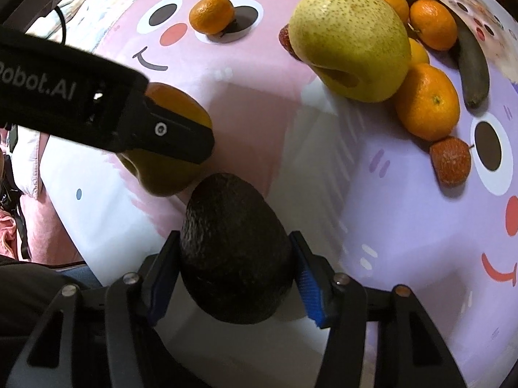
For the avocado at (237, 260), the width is 53 mm.
